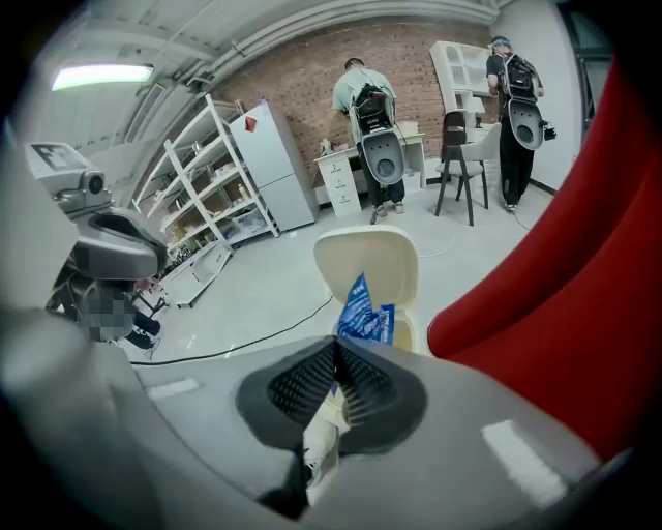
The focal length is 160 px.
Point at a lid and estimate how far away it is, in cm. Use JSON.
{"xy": [383, 253], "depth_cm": 24.2}
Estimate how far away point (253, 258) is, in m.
1.80
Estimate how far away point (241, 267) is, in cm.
173.0
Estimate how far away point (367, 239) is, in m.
0.23
